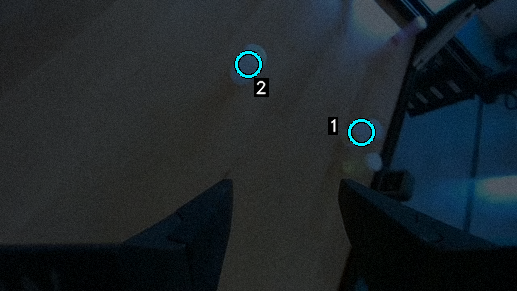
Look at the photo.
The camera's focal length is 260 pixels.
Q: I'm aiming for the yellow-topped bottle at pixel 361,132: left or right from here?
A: Right
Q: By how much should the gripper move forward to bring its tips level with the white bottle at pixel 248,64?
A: Around 255 millimetres
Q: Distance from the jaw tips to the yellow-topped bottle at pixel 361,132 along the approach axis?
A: Around 297 millimetres
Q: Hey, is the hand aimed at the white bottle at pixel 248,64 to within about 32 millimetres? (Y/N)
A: N
